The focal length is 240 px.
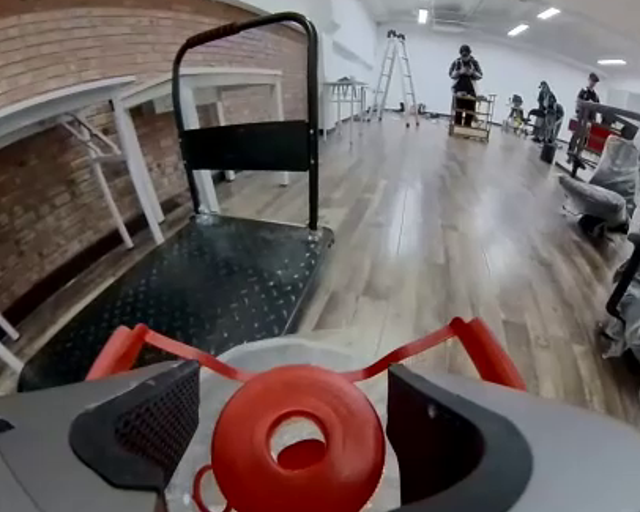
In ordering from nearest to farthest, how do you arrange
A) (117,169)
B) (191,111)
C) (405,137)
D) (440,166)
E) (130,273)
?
(130,273) < (191,111) < (117,169) < (440,166) < (405,137)

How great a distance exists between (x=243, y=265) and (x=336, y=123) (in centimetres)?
411.4

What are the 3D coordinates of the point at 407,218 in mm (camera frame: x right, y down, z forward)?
(469, -199, 1243)

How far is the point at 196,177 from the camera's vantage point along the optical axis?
2.992 feet

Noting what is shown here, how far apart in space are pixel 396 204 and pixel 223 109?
1.463 metres

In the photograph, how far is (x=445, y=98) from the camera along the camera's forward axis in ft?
15.211

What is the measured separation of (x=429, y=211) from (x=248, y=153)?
1.064 meters

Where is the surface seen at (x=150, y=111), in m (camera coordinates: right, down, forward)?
(-0.942, -0.841, 1.010)

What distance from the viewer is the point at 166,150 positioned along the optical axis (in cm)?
119.8

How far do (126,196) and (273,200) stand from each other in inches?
34.37

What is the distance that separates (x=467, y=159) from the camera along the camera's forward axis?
2316 mm

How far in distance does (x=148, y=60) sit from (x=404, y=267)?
5.614 ft

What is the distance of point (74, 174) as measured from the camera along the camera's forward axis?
0.725 meters

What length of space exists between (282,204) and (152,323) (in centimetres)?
104.9

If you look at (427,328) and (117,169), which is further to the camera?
(117,169)

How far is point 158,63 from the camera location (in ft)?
3.104

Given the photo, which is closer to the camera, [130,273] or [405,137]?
[130,273]

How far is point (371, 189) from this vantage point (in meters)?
1.559

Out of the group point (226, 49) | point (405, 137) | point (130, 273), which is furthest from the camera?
point (405, 137)

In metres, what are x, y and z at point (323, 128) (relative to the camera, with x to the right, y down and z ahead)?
(0.092, -1.815, 3.142)

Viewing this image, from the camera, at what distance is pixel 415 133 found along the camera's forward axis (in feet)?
11.854

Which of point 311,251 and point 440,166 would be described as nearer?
point 311,251

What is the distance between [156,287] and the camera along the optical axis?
57.3 centimetres
